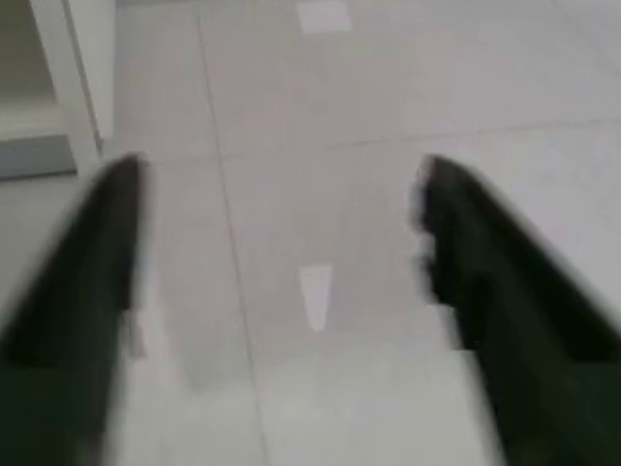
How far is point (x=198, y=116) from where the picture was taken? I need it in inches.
approximately 41.4 in
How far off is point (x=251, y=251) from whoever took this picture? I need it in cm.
approximately 89.5 cm
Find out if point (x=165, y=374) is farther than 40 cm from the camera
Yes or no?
yes
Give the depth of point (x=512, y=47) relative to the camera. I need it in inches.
approximately 47.8 in
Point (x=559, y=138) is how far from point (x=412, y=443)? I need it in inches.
approximately 23.0 in
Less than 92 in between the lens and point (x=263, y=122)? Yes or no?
yes
